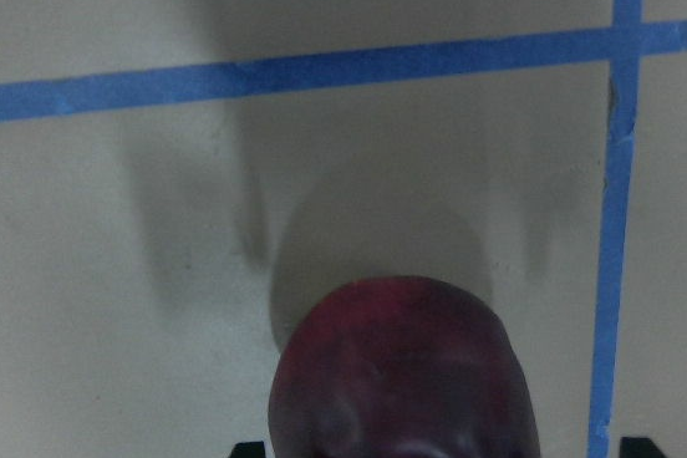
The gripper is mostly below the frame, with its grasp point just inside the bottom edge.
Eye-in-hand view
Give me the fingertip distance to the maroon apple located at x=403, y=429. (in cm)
3.0 cm
